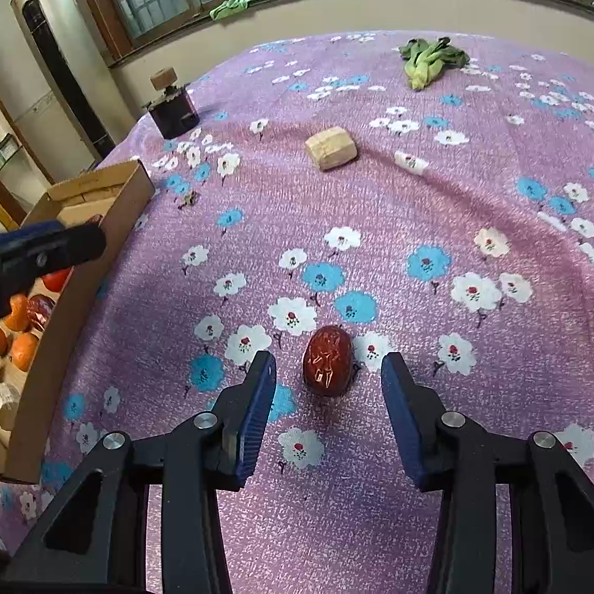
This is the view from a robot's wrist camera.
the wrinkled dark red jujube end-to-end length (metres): 0.03
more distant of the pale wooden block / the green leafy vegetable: green leafy vegetable
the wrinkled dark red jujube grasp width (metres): 0.02
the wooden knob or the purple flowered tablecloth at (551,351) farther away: wooden knob
